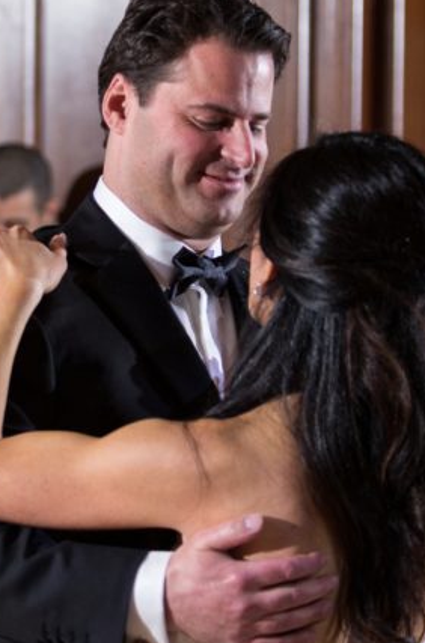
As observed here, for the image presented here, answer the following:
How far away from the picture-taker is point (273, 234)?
1882 mm

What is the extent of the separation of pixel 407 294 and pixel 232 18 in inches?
12.8

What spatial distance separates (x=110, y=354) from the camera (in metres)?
2.10

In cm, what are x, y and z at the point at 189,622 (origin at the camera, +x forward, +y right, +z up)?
(190, -2, -26)

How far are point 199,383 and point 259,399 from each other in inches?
8.4

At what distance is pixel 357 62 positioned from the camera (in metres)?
4.65

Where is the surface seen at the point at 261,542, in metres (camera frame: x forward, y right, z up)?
(1.89, 0.04, -0.19)

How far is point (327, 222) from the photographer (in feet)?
6.10

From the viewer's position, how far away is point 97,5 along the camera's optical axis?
4722 mm

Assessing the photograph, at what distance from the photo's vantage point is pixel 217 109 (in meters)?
2.01

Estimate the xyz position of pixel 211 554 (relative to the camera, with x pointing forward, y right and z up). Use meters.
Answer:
(1.86, 0.00, -0.20)

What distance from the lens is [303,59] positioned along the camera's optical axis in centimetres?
464

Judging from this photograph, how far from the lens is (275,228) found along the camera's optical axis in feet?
6.17

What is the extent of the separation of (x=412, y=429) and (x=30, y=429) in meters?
0.39

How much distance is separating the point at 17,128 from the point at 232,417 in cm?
297

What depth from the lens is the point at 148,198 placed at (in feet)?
6.90

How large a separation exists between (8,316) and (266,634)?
1.23 feet

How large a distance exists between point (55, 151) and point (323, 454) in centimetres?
299
